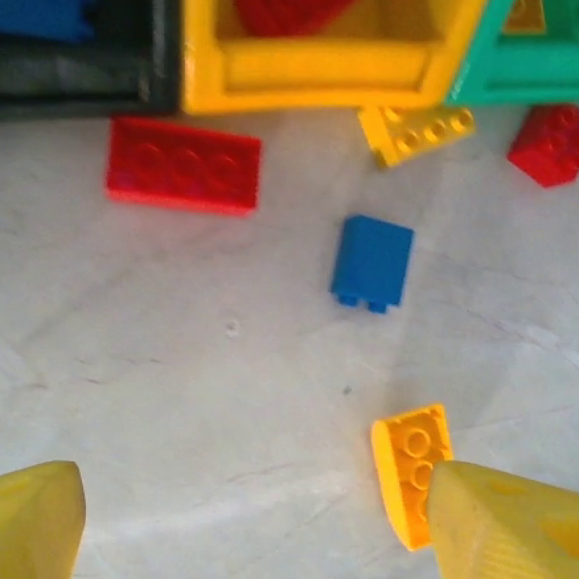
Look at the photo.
Which horizontal direction in the image must a gripper holding the yellow brick located at (398, 136) go to deliver it to the red lego located at (172, 165), left or right? Left
Turn the picture upside down. Is the yellow brick located at (398, 136) now to the left or right of the red lego located at (172, 165)? Left
